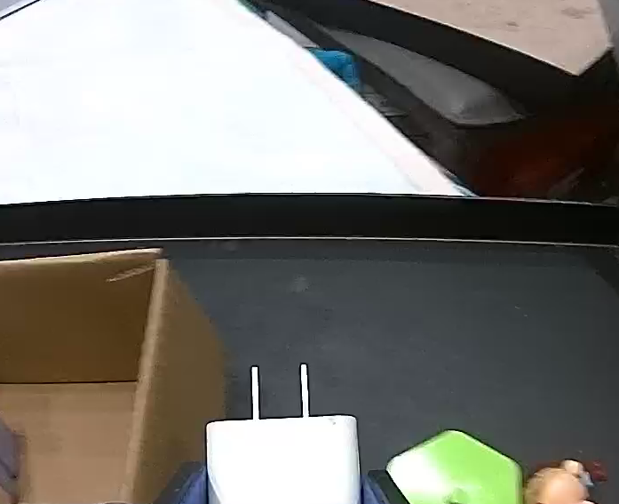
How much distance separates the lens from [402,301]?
357 mm

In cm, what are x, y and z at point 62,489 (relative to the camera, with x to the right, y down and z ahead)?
(-12.1, 11.4, 29.1)

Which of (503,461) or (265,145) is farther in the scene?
(265,145)

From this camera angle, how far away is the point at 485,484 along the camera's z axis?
24.4 cm

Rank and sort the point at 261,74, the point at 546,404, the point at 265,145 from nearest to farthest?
1. the point at 546,404
2. the point at 265,145
3. the point at 261,74

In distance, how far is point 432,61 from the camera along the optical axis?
53.7cm

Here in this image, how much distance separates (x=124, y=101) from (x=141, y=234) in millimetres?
162

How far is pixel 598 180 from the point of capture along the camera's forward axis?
767 millimetres

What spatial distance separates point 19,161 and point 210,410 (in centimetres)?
30.8

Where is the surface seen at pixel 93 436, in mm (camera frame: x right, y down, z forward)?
(-108, 91, 309)

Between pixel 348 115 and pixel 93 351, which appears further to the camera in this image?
pixel 348 115

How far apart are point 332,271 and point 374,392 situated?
0.078 meters

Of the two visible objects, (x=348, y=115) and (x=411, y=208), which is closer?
(x=411, y=208)

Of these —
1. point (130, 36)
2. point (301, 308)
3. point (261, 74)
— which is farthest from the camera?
point (130, 36)

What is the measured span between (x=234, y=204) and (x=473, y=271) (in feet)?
0.461

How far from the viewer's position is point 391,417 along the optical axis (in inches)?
12.52

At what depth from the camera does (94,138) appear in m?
0.482

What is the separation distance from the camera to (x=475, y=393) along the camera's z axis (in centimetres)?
32.2

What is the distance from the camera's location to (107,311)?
0.927 ft

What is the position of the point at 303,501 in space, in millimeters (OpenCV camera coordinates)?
(-1, 49, 124)

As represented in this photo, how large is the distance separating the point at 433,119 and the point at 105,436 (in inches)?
13.80

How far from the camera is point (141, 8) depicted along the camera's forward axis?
23.65 inches

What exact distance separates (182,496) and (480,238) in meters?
0.295
